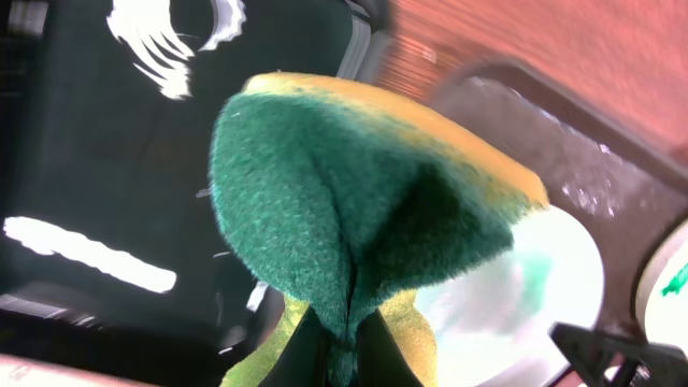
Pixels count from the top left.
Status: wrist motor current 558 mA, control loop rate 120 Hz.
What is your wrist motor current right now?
558 mA.
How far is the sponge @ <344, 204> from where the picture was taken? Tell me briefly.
The sponge @ <344, 204> is at a depth of 0.079 m.
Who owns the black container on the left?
I can't tell that from the photo.
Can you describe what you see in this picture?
A soft, bent green and yellow item that looks like a sponge is close to the camera at the dark gripper tips, with a black container on the left and rounded white items on a dark brown surface on the right.
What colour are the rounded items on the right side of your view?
Mostly white.
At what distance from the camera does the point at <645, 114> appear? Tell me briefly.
In this image, the depth of the point at <645, 114> is roughly 0.255 m.
